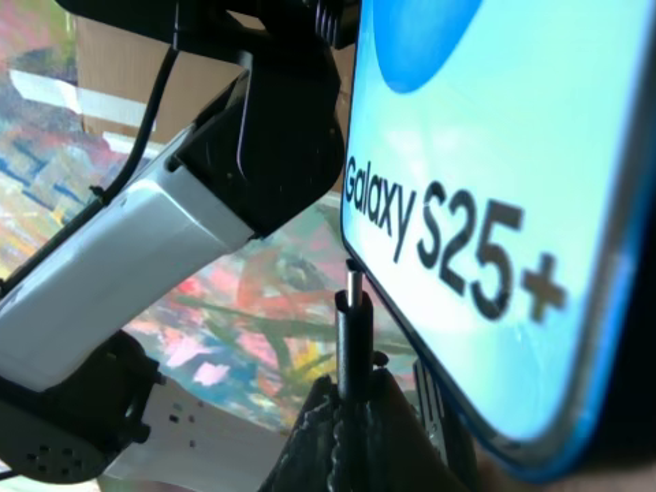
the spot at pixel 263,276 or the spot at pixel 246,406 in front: The spot at pixel 263,276
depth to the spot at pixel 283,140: 0.186 m
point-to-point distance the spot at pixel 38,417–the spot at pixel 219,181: 0.191 m
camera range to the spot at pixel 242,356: 1.330 m
